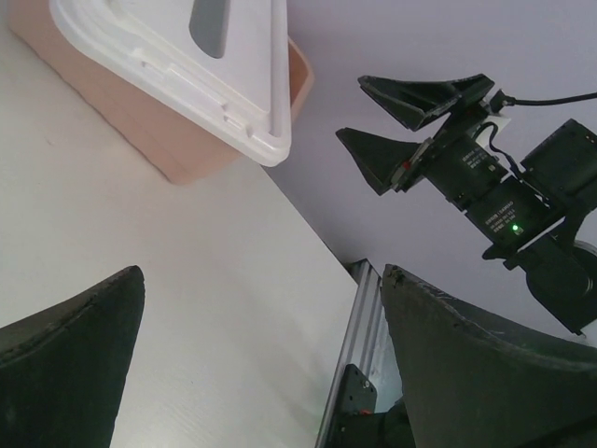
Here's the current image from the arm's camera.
- the white lid at (158, 41) fingertip range: 22 centimetres
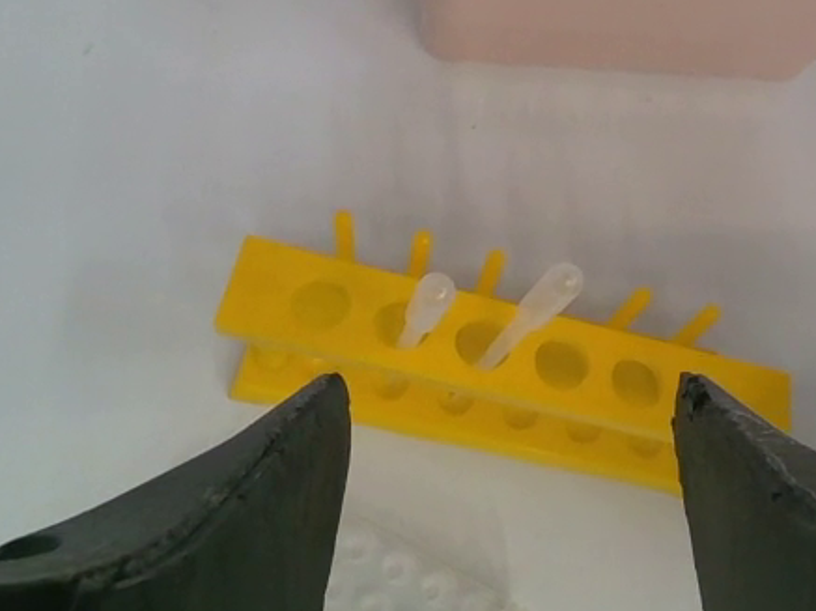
- the yellow tube rack at (566, 408) fingertip range: 16 centimetres
